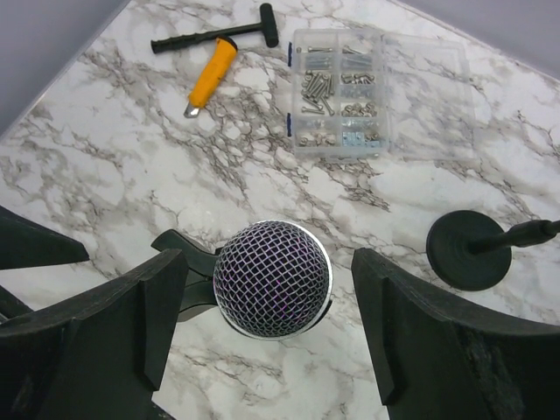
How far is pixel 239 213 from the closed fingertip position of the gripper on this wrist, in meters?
0.341

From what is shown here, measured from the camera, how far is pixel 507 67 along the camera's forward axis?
21.29 inches

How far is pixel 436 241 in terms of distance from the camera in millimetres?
459

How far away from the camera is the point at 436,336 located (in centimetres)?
7.1

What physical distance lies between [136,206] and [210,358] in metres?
0.232

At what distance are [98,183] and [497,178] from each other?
58.2 cm

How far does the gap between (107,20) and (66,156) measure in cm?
25.4

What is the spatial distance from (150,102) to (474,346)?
22.26 inches

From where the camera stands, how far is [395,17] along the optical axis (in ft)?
1.863

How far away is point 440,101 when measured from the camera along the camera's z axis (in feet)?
1.728

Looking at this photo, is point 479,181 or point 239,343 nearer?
point 239,343

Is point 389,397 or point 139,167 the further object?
point 139,167

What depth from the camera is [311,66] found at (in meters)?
0.539

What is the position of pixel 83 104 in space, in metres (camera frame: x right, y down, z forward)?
(-0.312, -0.168, 0.533)

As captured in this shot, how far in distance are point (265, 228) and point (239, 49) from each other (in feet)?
1.633

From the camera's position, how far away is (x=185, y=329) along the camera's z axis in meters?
0.447

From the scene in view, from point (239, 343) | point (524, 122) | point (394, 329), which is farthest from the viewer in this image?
point (524, 122)

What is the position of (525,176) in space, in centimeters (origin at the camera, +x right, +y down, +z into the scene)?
(35.4, -5.2, 49.4)

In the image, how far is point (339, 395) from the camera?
16.75 inches

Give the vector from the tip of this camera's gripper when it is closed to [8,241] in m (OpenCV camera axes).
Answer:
(-0.149, -0.003, 0.043)

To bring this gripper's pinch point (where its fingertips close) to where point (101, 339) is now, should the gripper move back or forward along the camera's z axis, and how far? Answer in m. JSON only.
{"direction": "back", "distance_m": 0.069}

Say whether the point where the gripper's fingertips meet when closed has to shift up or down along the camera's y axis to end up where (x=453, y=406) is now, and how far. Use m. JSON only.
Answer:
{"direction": "down", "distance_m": 0.020}

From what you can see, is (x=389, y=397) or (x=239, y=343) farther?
(x=239, y=343)

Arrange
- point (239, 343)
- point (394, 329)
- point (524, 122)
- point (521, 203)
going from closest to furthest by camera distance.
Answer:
point (394, 329)
point (239, 343)
point (521, 203)
point (524, 122)

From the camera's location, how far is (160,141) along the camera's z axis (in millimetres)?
515

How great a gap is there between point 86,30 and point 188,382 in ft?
1.937

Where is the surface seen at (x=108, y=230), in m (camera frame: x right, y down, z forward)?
(-0.245, 0.026, 0.482)
